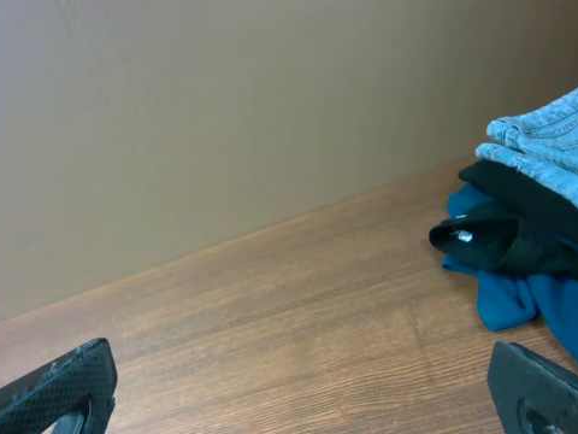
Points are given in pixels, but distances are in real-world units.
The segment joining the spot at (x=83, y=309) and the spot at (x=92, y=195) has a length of 7.0 inches.
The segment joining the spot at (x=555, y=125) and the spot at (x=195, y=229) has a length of 20.5 inches.
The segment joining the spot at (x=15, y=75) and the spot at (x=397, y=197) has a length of 21.7 inches.
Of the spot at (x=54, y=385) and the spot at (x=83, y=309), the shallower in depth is the spot at (x=54, y=385).
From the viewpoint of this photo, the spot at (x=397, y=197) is 22.5 inches away.
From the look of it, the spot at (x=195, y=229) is 25.5 inches from the camera.
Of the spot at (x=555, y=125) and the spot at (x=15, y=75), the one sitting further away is the spot at (x=15, y=75).
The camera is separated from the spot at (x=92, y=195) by 24.2 inches.
